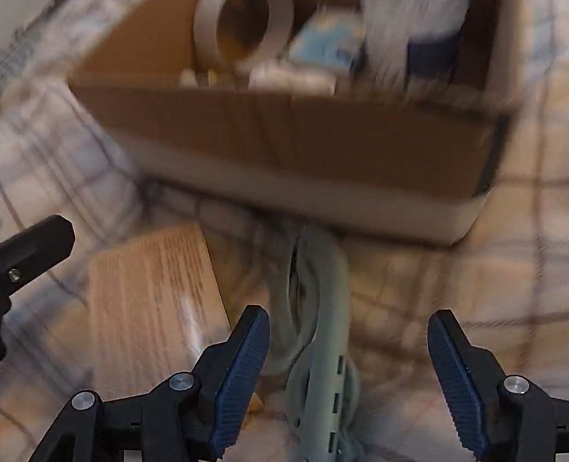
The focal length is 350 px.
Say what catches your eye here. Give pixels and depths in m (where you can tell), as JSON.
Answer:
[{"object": "cardboard box", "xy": [304, 137], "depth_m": 0.116}, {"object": "clear tub", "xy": [413, 6]}, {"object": "flat tan box", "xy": [153, 297], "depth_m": 0.165}, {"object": "tape roll", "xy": [244, 12], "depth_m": 0.266}]

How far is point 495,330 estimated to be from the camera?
0.407ft

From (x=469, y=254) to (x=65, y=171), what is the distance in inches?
10.63

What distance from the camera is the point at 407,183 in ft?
0.390

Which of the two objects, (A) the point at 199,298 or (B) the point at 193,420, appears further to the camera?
(A) the point at 199,298

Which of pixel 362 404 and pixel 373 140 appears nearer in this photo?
pixel 373 140

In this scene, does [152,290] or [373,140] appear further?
[152,290]

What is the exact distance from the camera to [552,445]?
0.044m

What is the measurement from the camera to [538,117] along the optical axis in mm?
159

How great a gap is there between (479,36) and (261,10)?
191 millimetres

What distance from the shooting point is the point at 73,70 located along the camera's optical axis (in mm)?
159

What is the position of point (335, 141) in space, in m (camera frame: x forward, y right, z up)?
(0.112, 0.016, 0.029)

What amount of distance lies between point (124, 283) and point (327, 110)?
0.139 metres

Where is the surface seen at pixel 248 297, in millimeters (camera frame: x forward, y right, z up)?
(189, -20, -36)

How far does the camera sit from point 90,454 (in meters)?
0.053

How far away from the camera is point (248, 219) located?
208 millimetres

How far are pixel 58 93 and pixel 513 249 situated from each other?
35.8 centimetres

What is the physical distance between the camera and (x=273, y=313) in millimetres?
176
